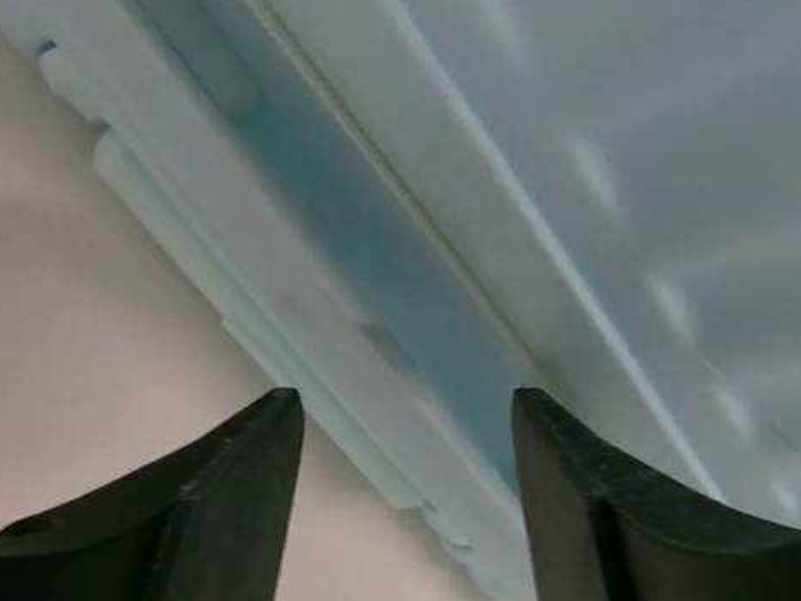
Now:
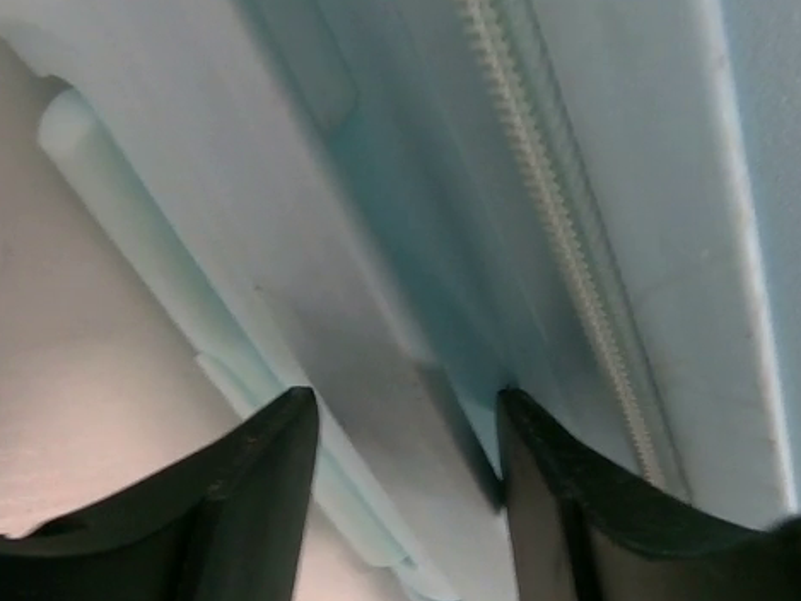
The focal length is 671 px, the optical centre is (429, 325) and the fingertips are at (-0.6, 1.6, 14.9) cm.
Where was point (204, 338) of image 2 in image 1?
[225, 305]
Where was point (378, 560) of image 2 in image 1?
[403, 502]
